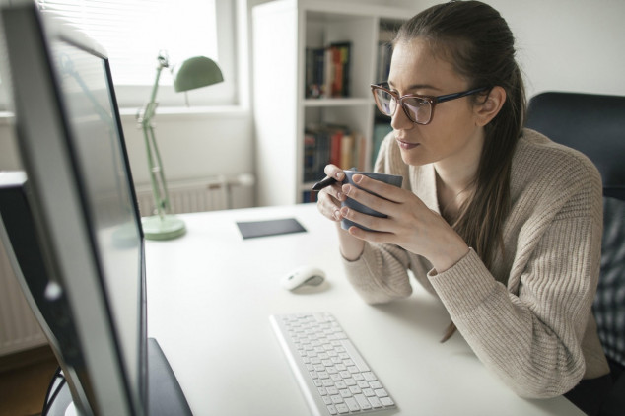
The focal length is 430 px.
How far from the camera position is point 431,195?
1.01 m

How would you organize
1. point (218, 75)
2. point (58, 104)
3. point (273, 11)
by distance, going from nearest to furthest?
1. point (58, 104)
2. point (218, 75)
3. point (273, 11)

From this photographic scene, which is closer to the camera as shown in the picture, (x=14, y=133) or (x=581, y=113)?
(x=14, y=133)

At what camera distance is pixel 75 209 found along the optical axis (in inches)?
10.6

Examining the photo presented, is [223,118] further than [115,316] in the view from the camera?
Yes

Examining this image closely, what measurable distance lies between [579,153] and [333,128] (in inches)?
59.8

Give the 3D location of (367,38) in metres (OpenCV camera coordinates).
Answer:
(0.26, -0.80, 2.03)

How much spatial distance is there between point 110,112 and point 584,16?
61.9 inches

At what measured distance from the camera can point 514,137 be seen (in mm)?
876

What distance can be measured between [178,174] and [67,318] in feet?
6.31

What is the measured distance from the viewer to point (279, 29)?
1.93 meters

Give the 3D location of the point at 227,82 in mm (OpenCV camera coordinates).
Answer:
(-464, -684, 2340)

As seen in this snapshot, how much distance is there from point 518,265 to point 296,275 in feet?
1.52

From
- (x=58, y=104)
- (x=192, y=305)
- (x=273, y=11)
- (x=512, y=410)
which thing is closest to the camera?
(x=58, y=104)

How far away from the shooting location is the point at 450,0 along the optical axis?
0.86m

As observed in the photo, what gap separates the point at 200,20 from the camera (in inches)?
85.6

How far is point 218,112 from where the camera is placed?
2.18m

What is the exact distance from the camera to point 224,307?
914 mm

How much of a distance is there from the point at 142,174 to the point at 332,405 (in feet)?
5.55

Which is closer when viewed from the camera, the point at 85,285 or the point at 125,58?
the point at 85,285

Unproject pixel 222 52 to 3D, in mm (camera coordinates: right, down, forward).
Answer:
(-477, -821, 2273)

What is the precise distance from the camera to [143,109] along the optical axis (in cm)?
201

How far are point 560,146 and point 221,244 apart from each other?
0.87 m
